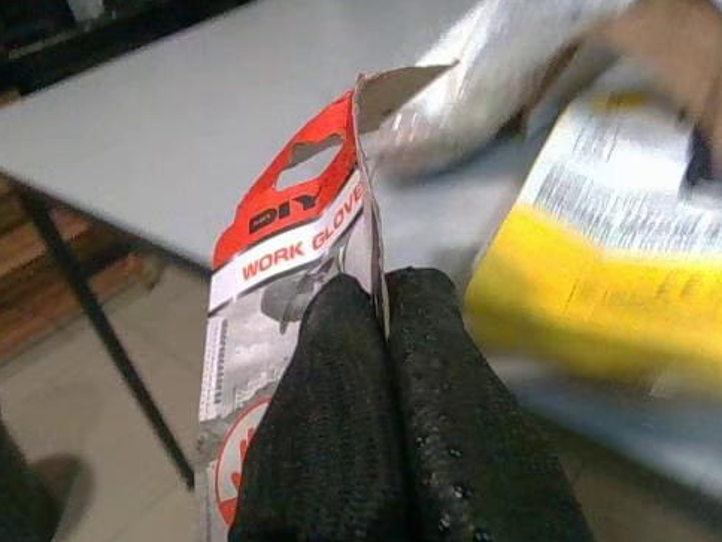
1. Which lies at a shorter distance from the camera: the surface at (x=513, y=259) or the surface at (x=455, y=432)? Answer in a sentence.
Checking the surface at (x=513, y=259) against the surface at (x=455, y=432), the one with less depth is the surface at (x=455, y=432).
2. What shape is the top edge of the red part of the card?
The top edge of the red part is curved like an arch.
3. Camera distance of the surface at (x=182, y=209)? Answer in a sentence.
The surface at (x=182, y=209) sits 33.3cm from the camera.
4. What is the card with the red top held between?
Two black gripper fingers
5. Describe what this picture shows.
Two dark, textured gripper fingers hold a red, white and grey work glove packaging card near a pale table, with a blurry yellow and white package to the right.
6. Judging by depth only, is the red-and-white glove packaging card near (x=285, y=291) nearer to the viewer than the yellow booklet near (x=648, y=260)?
yep
